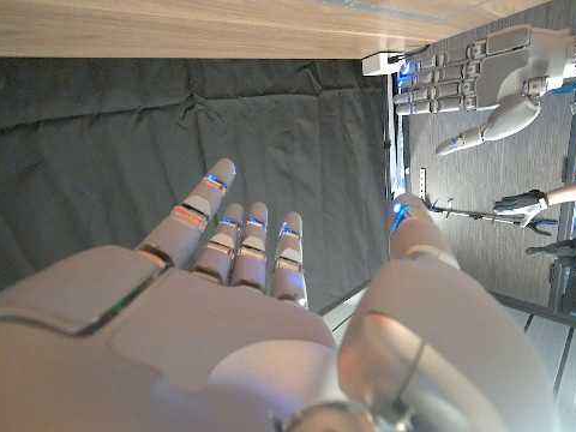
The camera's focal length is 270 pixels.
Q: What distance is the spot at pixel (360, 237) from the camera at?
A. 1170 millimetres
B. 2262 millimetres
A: A. 1170 millimetres
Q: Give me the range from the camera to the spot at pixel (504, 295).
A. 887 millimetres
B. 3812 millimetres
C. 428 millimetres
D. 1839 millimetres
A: D. 1839 millimetres
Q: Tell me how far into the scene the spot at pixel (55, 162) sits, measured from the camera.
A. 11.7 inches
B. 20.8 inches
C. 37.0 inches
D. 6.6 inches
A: B. 20.8 inches
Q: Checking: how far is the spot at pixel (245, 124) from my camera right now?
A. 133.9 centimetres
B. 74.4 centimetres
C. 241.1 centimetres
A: B. 74.4 centimetres
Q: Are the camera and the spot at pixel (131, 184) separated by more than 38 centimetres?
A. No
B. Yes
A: B. Yes
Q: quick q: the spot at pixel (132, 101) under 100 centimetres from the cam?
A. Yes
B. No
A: A. Yes
